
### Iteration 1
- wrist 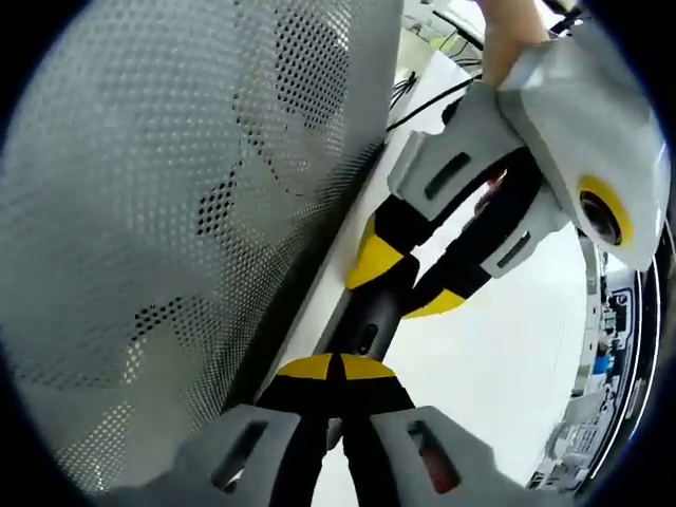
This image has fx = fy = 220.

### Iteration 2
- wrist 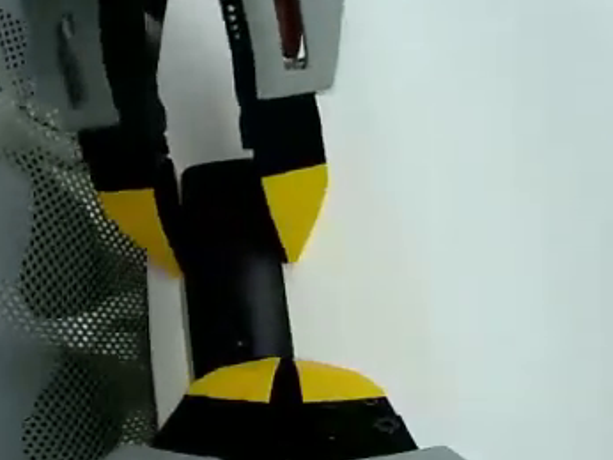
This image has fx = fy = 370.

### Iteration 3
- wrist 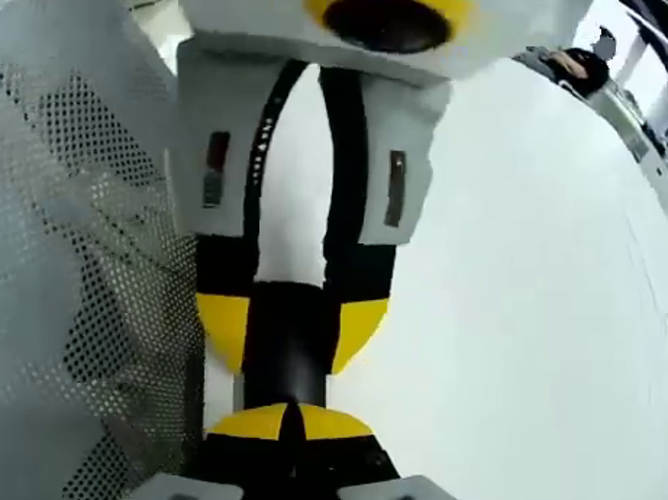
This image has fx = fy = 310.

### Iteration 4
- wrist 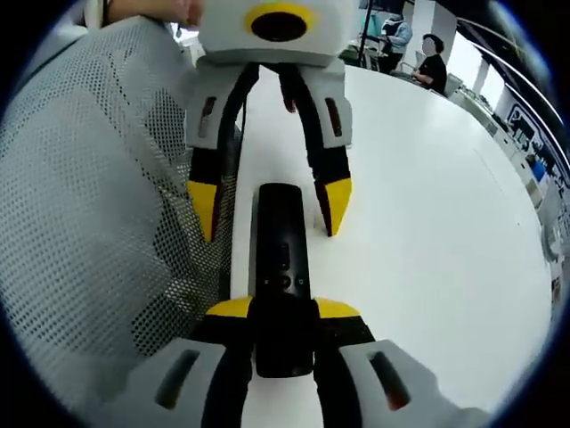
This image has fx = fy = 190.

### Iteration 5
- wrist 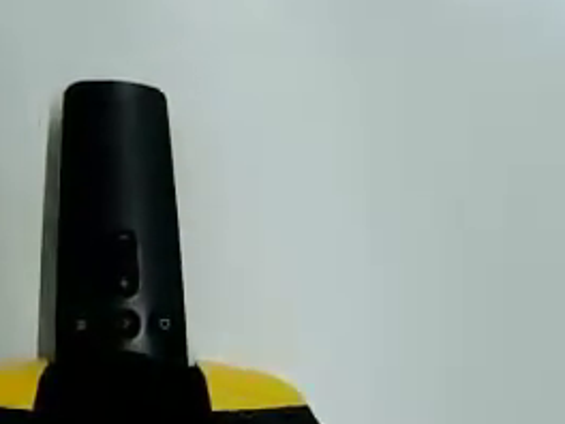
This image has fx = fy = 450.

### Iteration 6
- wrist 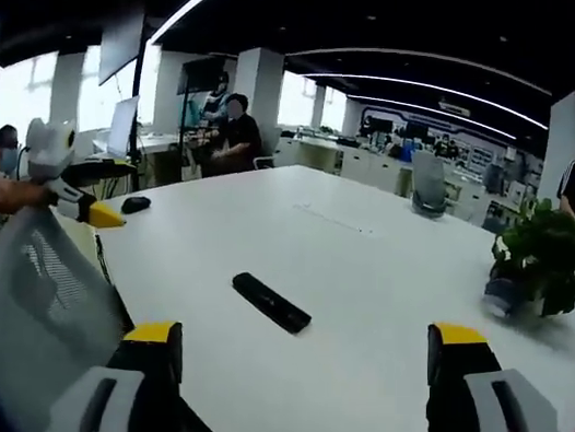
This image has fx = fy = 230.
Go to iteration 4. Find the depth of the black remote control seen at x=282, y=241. 13.6 cm.
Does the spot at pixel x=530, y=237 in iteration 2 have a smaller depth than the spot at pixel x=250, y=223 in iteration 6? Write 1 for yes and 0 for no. 1
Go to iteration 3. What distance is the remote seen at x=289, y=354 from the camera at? 13.6 cm.
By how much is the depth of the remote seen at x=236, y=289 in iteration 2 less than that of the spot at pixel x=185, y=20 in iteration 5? 5.2 cm.
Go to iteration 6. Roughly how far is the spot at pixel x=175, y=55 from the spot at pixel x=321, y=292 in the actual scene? 528.2 cm.
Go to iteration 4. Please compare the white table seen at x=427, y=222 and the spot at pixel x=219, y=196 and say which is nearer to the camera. The spot at pixel x=219, y=196.
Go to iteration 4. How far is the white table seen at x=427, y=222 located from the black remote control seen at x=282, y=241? 16.8 cm.
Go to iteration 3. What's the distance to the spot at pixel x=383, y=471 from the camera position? 6.3 cm.
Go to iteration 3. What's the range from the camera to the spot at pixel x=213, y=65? 7.6 cm.
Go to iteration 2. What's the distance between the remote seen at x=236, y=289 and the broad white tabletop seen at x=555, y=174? 16.3 cm.
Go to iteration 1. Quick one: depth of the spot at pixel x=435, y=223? 10.0 cm.
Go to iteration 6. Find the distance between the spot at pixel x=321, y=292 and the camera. 39.8 cm.
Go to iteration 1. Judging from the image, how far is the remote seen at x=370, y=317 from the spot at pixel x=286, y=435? 10.0 cm.
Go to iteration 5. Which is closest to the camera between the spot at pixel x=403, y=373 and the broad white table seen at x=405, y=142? The spot at pixel x=403, y=373.
